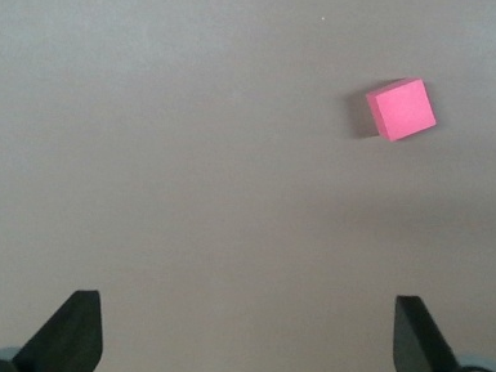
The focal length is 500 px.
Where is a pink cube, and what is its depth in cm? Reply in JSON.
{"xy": [400, 106], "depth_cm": 59.7}
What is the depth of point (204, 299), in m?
0.687
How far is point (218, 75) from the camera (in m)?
0.650
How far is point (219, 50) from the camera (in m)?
0.646
